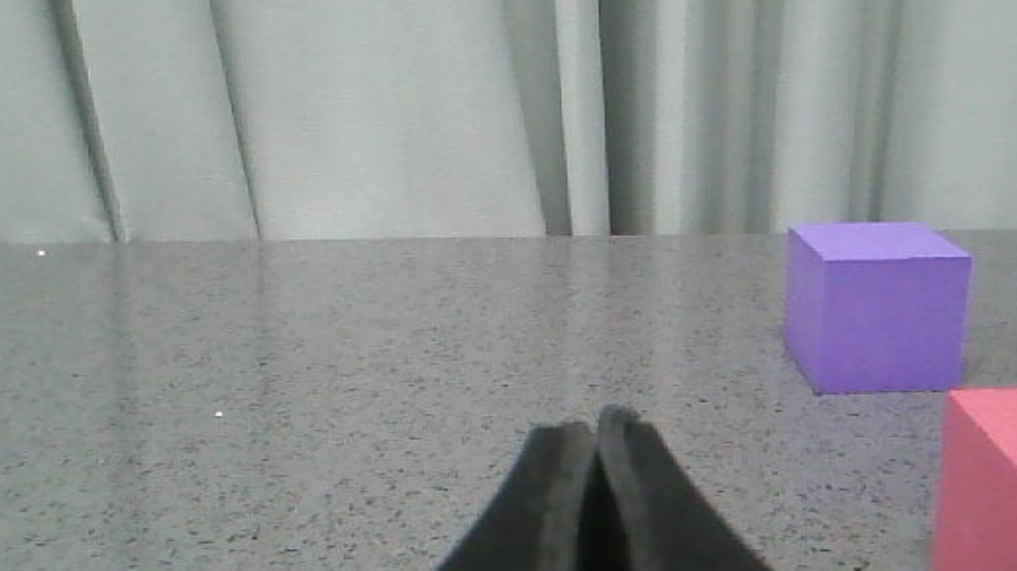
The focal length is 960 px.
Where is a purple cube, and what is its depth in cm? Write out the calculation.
Position in the image: (874, 289)
Endpoints: (786, 307), (964, 307)
Span in the image = 964 − 786 = 178 px
Physical span ≈ 8.0 cm
Depth = focal length × physical span ÷ span in the image = 960 × 8.0 ÷ 178 = 43.1 cm
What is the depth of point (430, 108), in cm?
64.4
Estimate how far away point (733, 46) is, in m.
0.663
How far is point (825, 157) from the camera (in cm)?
66.5
